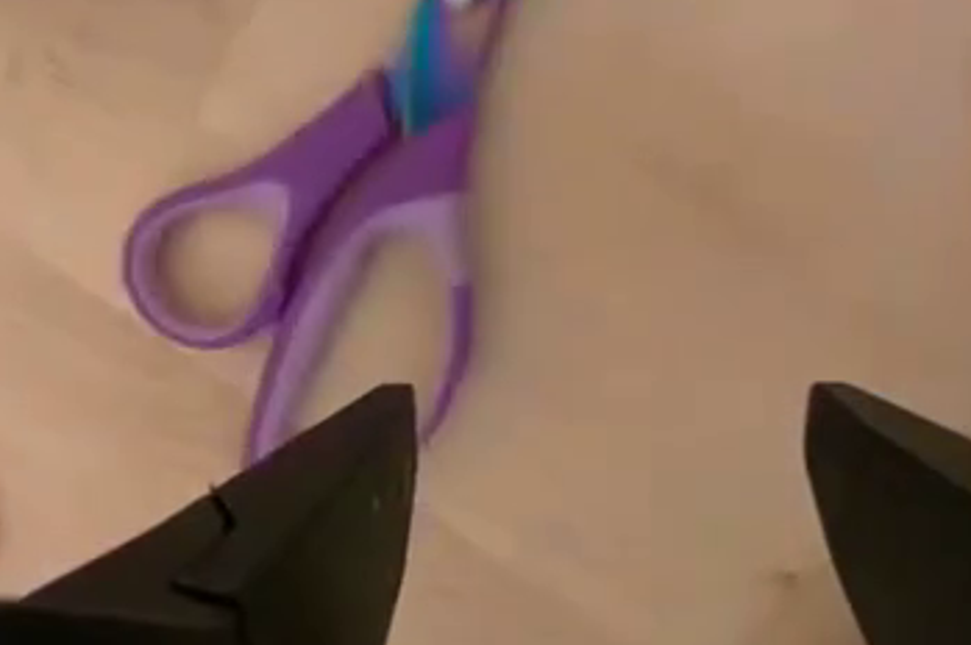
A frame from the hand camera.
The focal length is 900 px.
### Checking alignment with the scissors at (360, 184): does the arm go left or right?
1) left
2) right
1

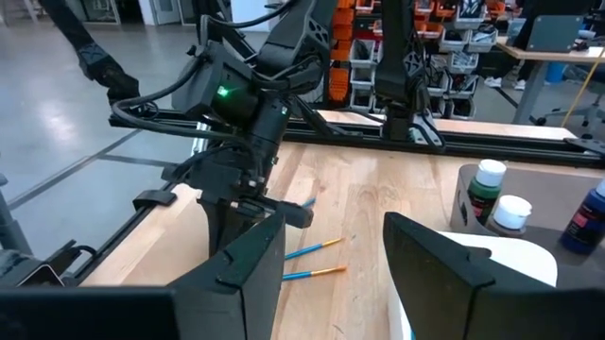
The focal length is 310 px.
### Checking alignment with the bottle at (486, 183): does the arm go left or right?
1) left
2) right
2

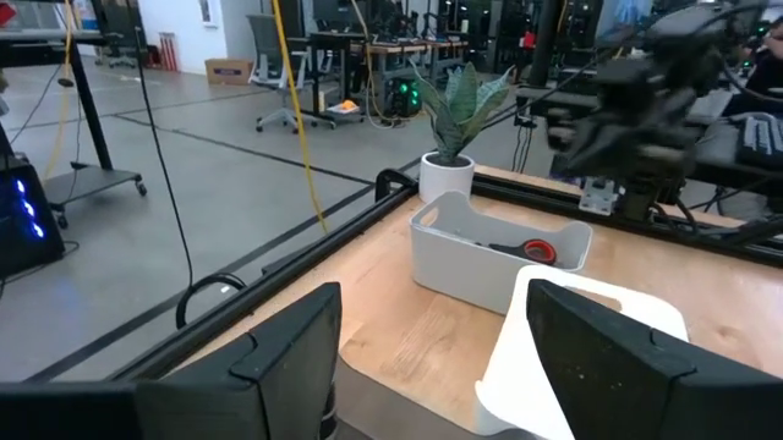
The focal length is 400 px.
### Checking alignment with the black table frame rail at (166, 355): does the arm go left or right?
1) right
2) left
2

